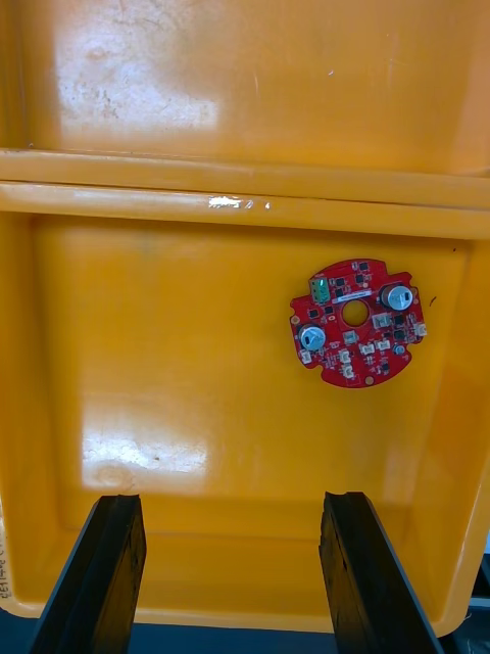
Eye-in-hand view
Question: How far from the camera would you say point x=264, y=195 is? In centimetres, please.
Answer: 20.4 cm

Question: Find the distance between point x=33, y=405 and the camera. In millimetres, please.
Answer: 292 mm

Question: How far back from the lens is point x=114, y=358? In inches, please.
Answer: 11.8 in

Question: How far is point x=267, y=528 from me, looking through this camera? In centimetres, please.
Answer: 34.6 cm

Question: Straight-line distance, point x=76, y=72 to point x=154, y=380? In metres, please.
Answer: 0.212 m

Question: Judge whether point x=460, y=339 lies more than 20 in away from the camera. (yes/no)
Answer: No

